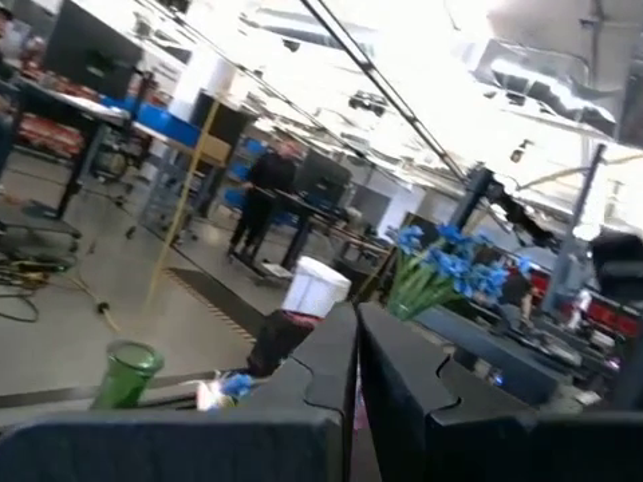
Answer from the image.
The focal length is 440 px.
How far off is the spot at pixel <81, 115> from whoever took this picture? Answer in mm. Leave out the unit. 2860
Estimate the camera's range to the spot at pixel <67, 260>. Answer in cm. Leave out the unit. 290.1
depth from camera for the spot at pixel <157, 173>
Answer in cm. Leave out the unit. 453.4
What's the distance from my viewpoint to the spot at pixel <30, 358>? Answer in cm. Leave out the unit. 178.4
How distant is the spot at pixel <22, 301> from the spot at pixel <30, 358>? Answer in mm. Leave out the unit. 531
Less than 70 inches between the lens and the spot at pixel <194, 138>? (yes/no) no
